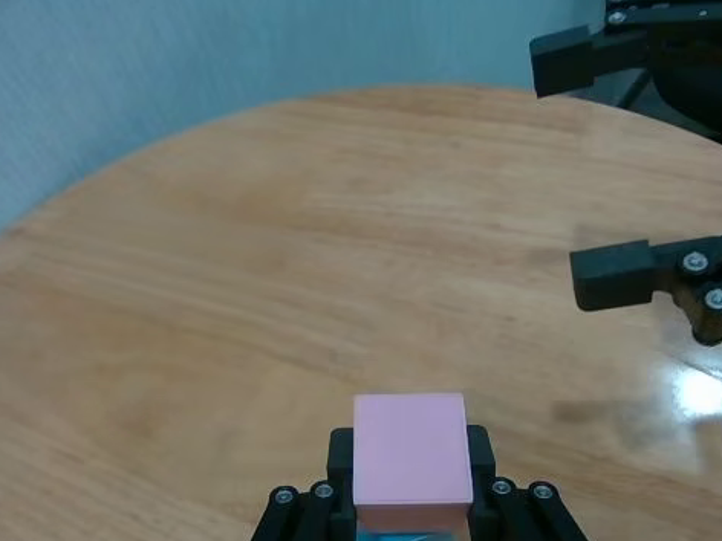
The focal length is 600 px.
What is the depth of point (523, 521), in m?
0.13
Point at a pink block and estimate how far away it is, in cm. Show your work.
Position in the image: (413, 485)
Opposite edges: (410, 395), (413, 531)
Apparent size = √((413 - 410)² + (531 - 395)²) = 136 px
Actual size ≈ 3.4 cm
Distance = focal length · actual size / apparent size = 600 · 3.4 / 136 = 15.0 cm
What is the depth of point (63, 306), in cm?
34.6
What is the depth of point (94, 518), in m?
0.27
